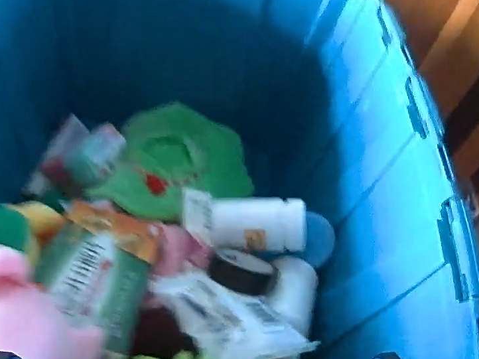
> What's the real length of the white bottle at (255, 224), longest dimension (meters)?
0.112
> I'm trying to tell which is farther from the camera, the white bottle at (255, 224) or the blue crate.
blue crate
